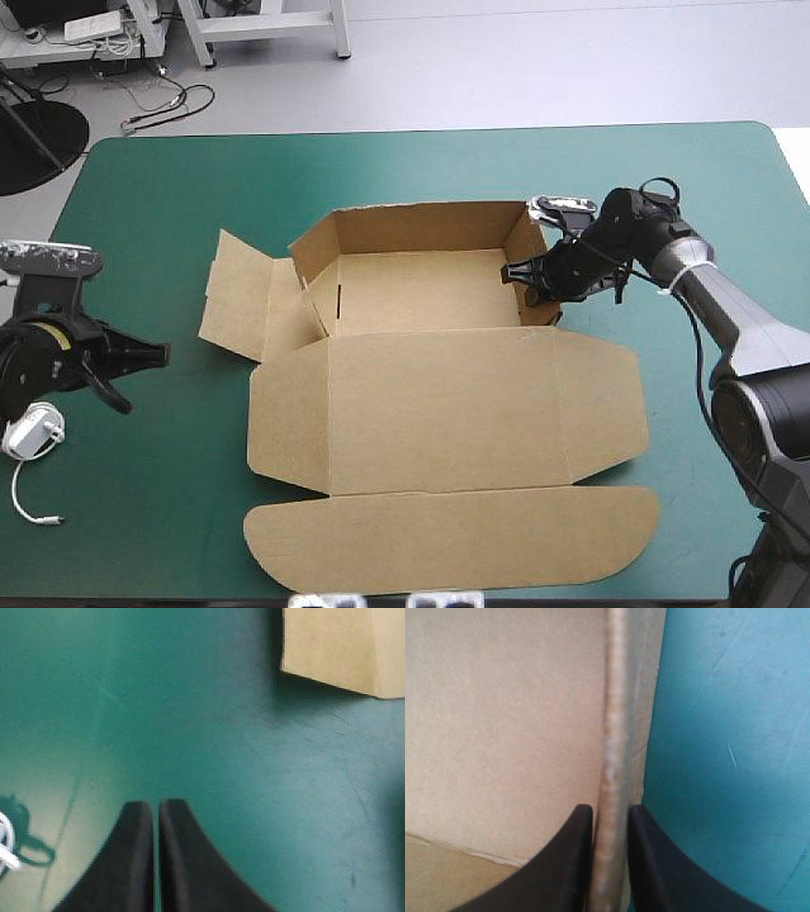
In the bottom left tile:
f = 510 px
> The surface at (239, 661) is how far from the camera? A rough figure will do.
36 cm.
> How far apart, point to point, are the surface at (178, 675) and the surface at (78, 746)? A rough figure will do.
9 cm.
> From where this photo was taken, how far away is the surface at (178, 675)? A rough figure will do.
36 cm.
> What depth does the camera see the surface at (206, 873) at? A rough figure will do.
9 cm.
> Estimate the camera's range to the surface at (398, 792). A rough figure will do.
34 cm.
> Distance of the surface at (167, 714) from the lens? A rough figure will do.
36 cm.
> What is the distance between the camera and the surface at (83, 668)? A rough figure will do.
37 cm.
> In three-dimensional space, how far apart are the surface at (398, 792) and the surface at (83, 668)? A rough figure will do.
23 cm.
